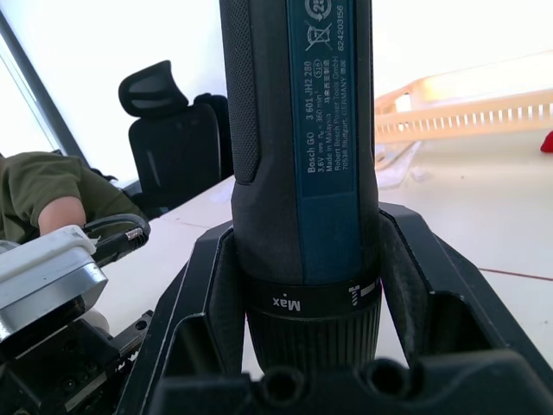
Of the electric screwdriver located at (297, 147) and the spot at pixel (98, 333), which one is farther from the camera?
The spot at pixel (98, 333).
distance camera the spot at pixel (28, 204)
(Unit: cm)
81.3 cm.
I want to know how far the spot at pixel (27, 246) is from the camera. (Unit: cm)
10.6 cm.
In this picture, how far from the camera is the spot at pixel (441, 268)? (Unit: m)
0.062 m.
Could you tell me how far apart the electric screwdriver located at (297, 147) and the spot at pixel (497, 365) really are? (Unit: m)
0.048 m.
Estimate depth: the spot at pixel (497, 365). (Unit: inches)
1.9 in.
